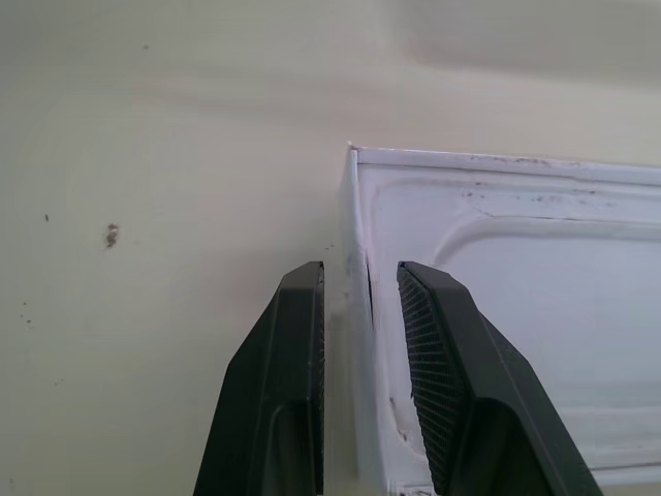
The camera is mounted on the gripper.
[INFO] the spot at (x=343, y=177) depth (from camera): 5 in.
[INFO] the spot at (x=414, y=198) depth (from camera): 5 in.
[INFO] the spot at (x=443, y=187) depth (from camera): 5 in.
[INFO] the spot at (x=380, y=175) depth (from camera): 5 in.
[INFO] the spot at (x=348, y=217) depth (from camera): 5 in.
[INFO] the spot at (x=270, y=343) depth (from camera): 3 in.
